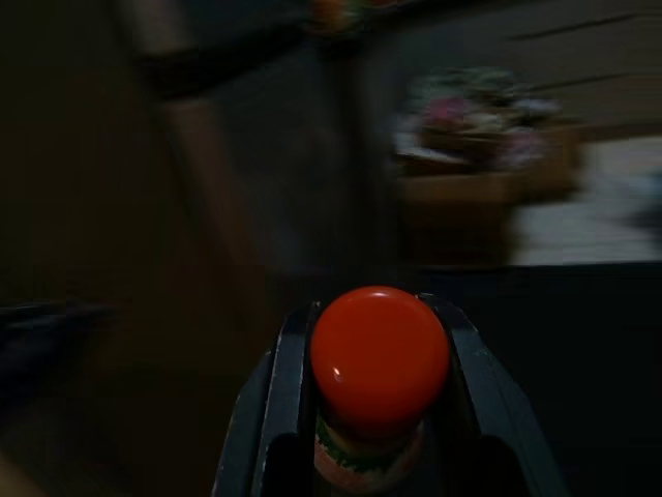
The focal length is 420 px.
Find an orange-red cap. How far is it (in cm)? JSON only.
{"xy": [380, 354], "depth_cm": 7.4}
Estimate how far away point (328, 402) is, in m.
0.07
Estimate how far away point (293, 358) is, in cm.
7.8
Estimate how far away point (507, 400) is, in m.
0.07
